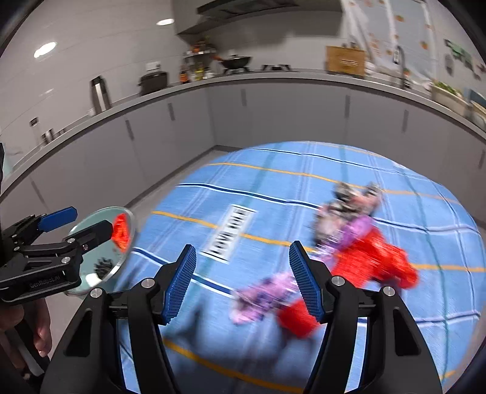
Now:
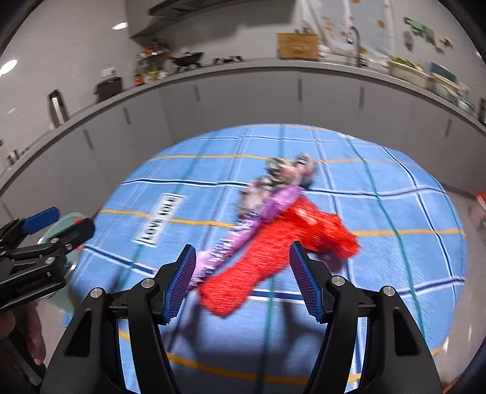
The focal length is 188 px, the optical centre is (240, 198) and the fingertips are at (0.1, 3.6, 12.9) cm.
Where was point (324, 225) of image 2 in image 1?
[394, 258]
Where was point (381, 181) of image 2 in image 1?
[430, 216]
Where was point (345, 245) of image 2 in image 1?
[409, 277]
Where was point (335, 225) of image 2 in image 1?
[401, 258]
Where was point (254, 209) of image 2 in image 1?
[332, 236]
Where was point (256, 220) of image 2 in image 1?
[336, 247]
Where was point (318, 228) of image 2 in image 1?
[390, 261]
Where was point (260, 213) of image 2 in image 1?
[340, 241]
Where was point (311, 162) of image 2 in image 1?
[379, 193]
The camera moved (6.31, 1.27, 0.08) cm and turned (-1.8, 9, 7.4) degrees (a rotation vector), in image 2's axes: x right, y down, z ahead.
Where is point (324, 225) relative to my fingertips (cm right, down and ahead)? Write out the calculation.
Match in image 1: (394, 258)
Lens distortion: too large to triangulate
Depth ≈ 16.2 cm
Right of the camera ≈ 7.9 cm
Down from the camera ≈ 2.5 cm
From the fingertips = (right, down, depth) − fingertips = (7.9, 2.5, 16.2) − (0.1, 3.6, 12.9) = (7.8, -1.1, 3.3) cm
Between the fingers? no
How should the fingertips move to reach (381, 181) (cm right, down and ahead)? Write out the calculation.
Match in image 1: (430, 216)
Lens distortion: too large to triangulate
Depth ≈ 24.1 cm
Right of the camera ≈ 22.9 cm
Down from the camera ≈ -2.8 cm
From the fingertips = (right, down, depth) − fingertips = (22.9, -2.8, 24.1) − (0.1, 3.6, 12.9) = (22.8, -6.4, 11.2) cm
Between the fingers? no
